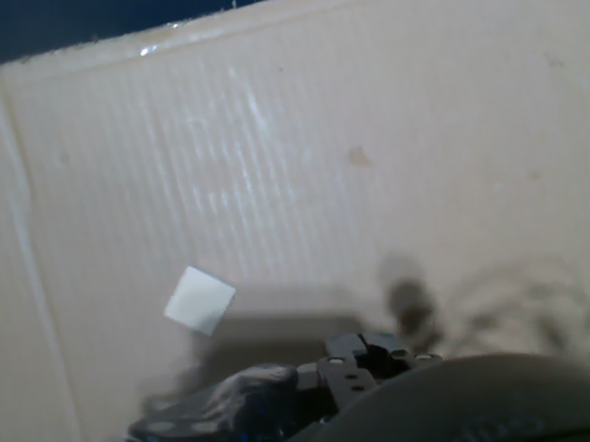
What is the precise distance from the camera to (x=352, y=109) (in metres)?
0.339

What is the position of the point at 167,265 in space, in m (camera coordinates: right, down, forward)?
(-0.075, 0.026, 0.322)

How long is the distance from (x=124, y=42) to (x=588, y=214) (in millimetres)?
299

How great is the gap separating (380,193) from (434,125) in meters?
0.053

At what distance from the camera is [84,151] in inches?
12.45

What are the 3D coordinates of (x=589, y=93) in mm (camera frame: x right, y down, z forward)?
(183, -79, 359)

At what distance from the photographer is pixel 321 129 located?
33.6 cm

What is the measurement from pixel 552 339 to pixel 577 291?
3.3 centimetres

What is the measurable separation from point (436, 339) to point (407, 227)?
0.070 metres

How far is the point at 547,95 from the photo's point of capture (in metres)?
0.355

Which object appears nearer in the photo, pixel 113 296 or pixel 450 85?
pixel 113 296

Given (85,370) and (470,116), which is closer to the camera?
(85,370)

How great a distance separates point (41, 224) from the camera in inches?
12.29

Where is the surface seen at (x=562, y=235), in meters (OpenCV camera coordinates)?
(0.164, 0.009, 0.354)

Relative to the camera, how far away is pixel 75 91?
12.45 inches

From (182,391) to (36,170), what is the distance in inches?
6.03

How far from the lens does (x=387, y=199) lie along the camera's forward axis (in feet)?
1.116

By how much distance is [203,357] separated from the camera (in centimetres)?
32.4

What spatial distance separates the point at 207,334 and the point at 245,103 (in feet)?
0.455

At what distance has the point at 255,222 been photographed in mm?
329

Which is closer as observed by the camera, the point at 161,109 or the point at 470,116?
the point at 161,109
